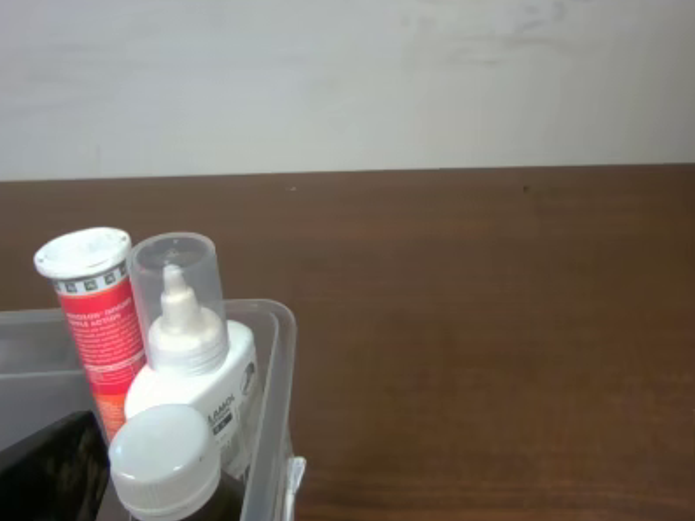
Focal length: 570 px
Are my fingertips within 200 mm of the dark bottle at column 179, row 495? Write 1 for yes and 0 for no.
1
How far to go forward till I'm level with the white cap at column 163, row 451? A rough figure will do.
5 cm along the approach axis.
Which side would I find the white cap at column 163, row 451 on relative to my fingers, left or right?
Left, no doubt.
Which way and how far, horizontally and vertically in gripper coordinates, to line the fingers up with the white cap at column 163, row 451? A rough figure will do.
The gripper should go 6 cm left and 5 cm down.
